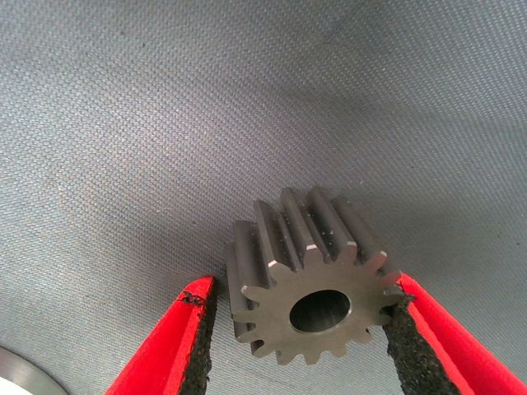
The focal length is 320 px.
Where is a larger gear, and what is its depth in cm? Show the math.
Location: (323, 281)
Edges: (228, 283), (385, 268)
Apparent size = sqrt((385 - 228)^2 + (283 - 268)^2) = 158 px
Physical size: about 3.8 cm
Distance from the camera = focal length * physical size / apparent size = 320 * 3.8 / 158 = 7.7 cm
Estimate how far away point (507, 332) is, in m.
0.14
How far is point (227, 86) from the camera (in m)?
0.08
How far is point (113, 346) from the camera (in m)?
0.10
